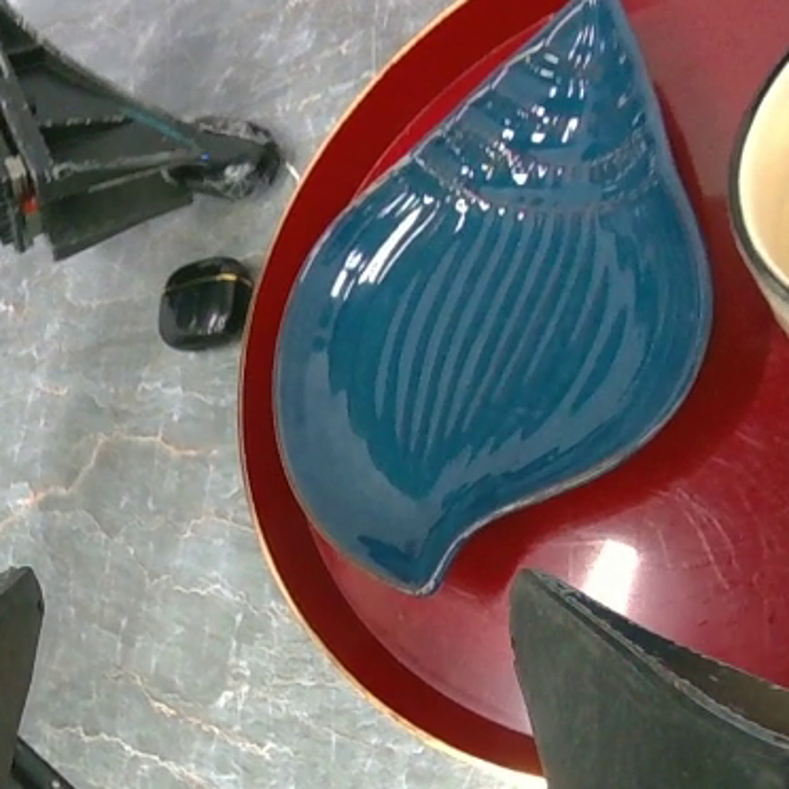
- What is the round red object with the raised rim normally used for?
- It is a tray, normally used for carrying or serving things such as food and drinks.
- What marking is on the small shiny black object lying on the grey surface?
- It has a thin gold-coloured line running across it.
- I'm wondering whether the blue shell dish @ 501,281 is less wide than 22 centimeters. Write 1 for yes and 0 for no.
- 1
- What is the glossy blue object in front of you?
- It is a glazed dish shaped like a seashell.
